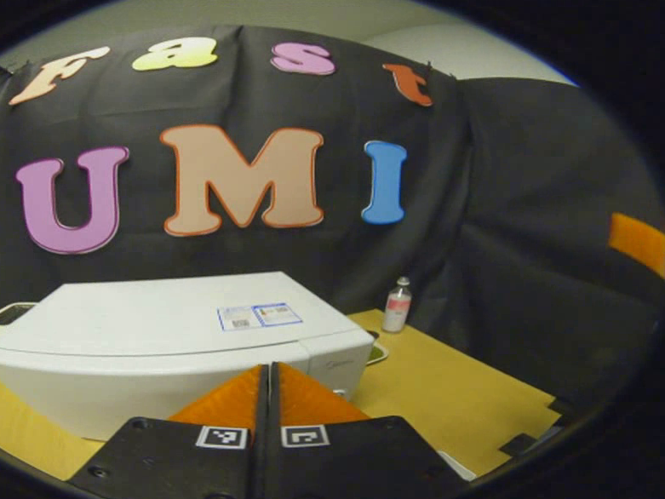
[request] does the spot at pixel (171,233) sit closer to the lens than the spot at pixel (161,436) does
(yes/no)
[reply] No.
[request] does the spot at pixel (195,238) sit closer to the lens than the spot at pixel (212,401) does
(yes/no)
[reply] No.
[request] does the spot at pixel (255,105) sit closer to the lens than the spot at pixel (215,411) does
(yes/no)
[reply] No.
